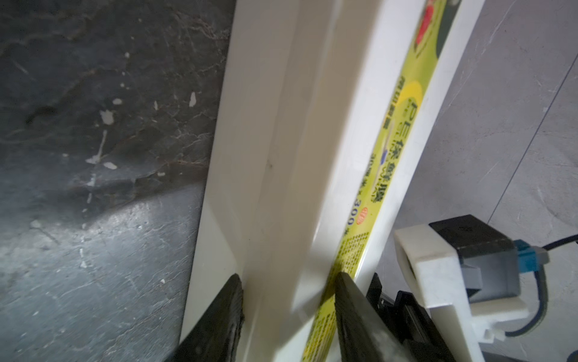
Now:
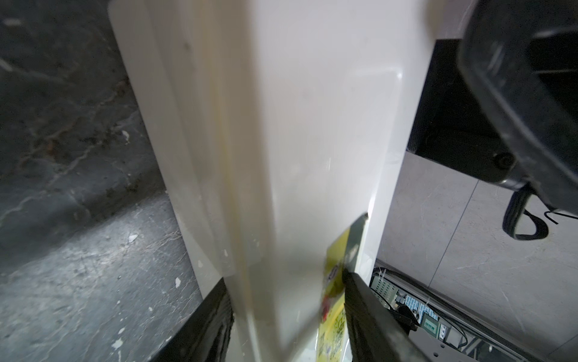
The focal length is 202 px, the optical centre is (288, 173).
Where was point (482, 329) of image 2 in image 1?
out of view
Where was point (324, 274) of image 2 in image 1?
moved
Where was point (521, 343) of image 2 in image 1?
out of view
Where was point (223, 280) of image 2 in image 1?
on the gripper
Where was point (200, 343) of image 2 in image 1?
on the gripper
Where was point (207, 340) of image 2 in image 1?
on the gripper
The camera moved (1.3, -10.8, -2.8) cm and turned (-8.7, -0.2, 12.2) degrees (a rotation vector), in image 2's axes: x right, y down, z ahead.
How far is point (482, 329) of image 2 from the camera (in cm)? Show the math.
Match in image 1: out of view, so can't triangulate
Depth ≈ 53.5 cm
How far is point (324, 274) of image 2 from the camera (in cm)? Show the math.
Match in image 1: it moved, so can't triangulate
Depth ≈ 7.9 cm
